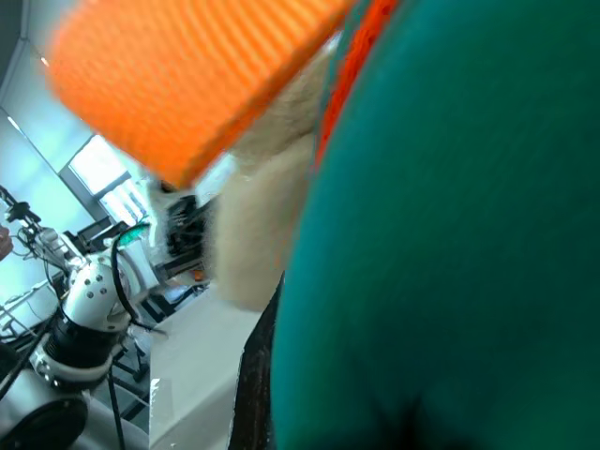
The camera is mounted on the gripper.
Question: Camera distance of the spot at (339, 198)?
Answer: Roughly 6.4 centimeters.

Question: what depth is the spot at (46, 337) at
Answer: The depth is 33.2 centimeters.

Question: Judging from the image, how far is the spot at (339, 198) from the spot at (117, 285)?
Answer: Somewhere around 30.5 centimeters.

Question: How far into the scene is the spot at (67, 342), counting from the camera?
Answer: 32.9 centimeters from the camera.

Question: What is the distance between the spot at (97, 257) and the spot at (46, 337), measured point to point?
Answer: The distance is about 8.6 centimeters.

Question: distance camera the spot at (97, 257)
Answer: Maybe 33.8 centimeters.

Question: Check whether the spot at (36, 389) lies at a greater depth than the spot at (437, 57).
Answer: Yes

